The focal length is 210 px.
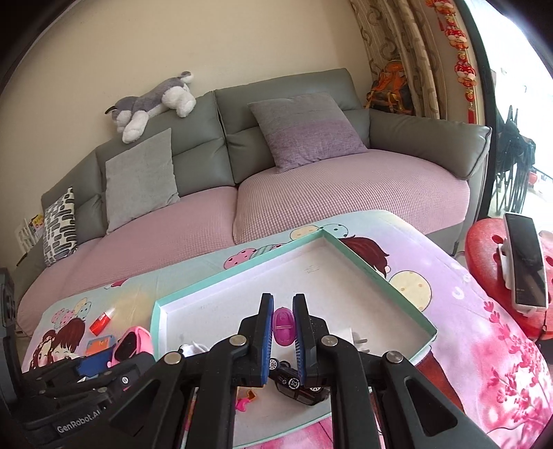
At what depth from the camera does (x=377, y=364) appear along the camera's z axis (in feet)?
0.216

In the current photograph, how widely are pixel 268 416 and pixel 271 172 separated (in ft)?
2.660

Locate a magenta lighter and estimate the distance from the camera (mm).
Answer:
(283,326), 104 mm

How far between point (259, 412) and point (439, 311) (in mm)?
222

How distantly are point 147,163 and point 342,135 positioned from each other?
0.851 m

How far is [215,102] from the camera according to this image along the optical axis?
2.921 feet

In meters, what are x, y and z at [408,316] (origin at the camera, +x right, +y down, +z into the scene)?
(0.137, 0.077, 0.188)

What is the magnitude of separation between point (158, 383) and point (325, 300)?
0.226 m

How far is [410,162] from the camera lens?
61.5 cm

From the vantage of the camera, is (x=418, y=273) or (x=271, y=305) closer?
(x=271, y=305)

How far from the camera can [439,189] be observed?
1.643ft

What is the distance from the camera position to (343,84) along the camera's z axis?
909 mm

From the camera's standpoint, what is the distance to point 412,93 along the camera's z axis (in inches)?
30.72

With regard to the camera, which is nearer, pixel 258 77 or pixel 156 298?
pixel 156 298

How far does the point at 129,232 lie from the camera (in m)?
0.652

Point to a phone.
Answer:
[525, 262]

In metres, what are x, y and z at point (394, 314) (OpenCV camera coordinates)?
(0.129, 0.080, 0.206)

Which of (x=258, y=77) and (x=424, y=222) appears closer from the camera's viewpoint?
(x=424, y=222)

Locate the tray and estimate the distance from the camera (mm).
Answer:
(373, 272), 237 mm

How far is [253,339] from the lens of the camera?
81 millimetres
